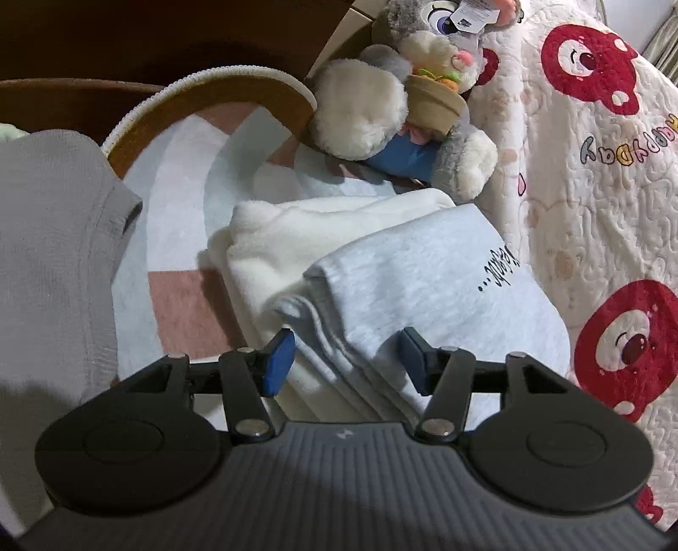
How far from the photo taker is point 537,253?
0.469 metres

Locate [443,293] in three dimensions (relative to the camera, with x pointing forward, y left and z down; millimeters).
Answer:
(190, -61, 12)

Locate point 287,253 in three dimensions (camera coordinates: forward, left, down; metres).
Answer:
(0.194, 0.035, -0.013)

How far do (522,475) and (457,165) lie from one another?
1.482 ft

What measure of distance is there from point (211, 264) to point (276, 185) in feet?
0.431

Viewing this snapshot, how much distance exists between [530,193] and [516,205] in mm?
41

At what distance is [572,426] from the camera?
0.176 feet

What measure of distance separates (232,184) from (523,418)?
0.941 ft

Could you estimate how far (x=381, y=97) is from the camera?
1.086ft

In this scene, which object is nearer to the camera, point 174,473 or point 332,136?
point 174,473

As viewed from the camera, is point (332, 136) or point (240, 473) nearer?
point (240, 473)

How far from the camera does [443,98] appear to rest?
1.247 ft

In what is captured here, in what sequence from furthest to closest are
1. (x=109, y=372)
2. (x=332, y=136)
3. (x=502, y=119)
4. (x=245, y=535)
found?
(x=502, y=119)
(x=332, y=136)
(x=109, y=372)
(x=245, y=535)

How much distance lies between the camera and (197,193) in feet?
0.825

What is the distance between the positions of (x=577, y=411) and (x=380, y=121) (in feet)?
1.160

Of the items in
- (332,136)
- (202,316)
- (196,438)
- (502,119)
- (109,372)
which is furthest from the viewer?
(502,119)

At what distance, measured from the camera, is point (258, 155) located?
0.300 m

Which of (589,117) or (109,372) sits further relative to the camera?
(589,117)

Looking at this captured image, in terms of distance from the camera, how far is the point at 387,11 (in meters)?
0.386

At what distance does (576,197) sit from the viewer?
40.7cm

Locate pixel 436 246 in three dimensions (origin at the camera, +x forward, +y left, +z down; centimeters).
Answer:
(20.7, -6.1, -1.9)

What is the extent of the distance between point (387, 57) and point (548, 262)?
1.355 ft

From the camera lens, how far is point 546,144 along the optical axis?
438 mm
